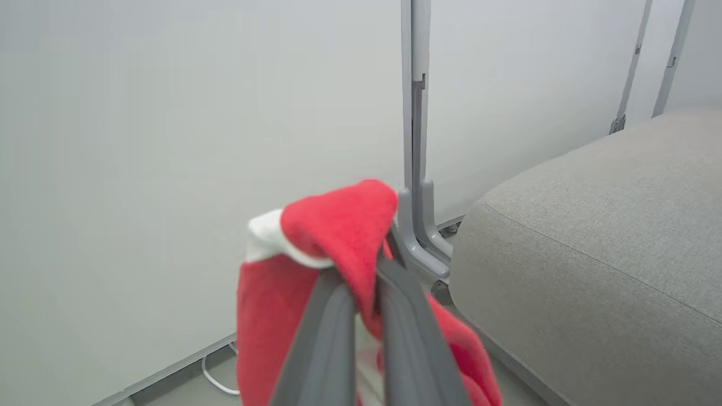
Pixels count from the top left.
If you measured straight from the spot at x=692, y=220 to the spot at x=447, y=185 with a ruler, what would you get? (in cm) A rough figure will do.
Answer:
Just about 55cm.
If you measured straight from the spot at x=509, y=153 to the spot at x=187, y=199 with a ruler, what would you get? (in cm) A rough figure will do.
Answer:
Just about 89cm.
If you measured straight from the spot at x=663, y=30 to the spot at x=422, y=175 with a ruler, what would you get? (in cm) A rough figure will do.
Answer:
Just about 114cm.
